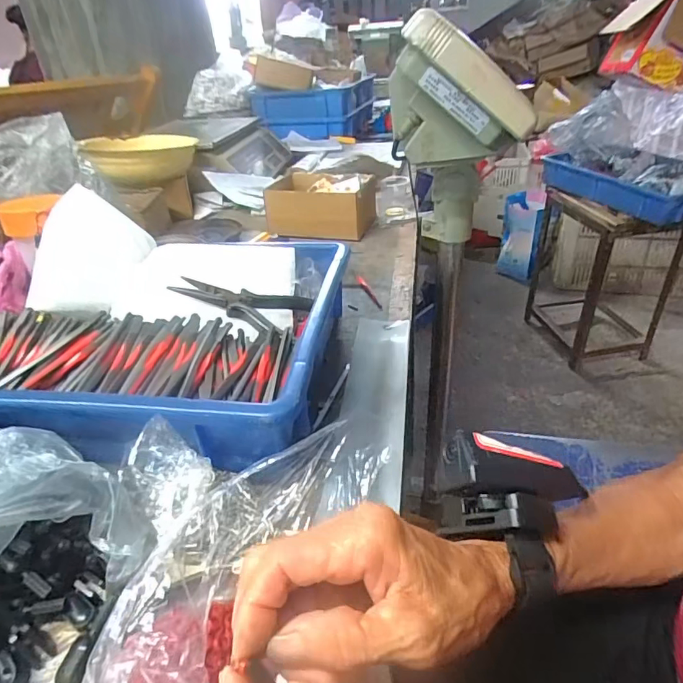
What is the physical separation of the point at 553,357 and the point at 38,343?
1.427 m

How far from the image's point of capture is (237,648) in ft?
0.612

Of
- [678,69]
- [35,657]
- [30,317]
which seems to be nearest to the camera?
[35,657]

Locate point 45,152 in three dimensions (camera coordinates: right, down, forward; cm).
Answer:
(-38.7, -24.7, 62.8)

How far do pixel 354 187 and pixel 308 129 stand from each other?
654 mm

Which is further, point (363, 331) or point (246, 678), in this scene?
point (363, 331)

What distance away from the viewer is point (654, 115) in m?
1.486

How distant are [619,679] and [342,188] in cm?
66.6

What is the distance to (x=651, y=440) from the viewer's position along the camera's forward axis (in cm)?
120.4

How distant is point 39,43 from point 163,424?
131.3cm

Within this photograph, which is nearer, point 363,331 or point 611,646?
point 611,646

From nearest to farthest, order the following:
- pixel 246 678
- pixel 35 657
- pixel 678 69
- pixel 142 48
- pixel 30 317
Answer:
pixel 246 678 < pixel 35 657 < pixel 30 317 < pixel 142 48 < pixel 678 69

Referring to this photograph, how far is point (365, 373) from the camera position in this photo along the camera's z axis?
1.419ft

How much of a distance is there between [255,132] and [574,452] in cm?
101.3

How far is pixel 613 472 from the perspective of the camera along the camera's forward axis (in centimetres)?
97.7

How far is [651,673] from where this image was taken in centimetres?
30.1

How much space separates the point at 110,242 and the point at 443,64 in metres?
0.365

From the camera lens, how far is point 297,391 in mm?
305

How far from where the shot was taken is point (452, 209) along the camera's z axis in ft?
2.031

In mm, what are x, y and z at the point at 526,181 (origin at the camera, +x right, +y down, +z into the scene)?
(805, -698, 2111)

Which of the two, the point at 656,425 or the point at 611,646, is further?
the point at 656,425

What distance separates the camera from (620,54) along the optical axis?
5.100ft

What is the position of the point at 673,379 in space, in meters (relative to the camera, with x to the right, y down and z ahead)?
(0.924, 0.106, 1.360)
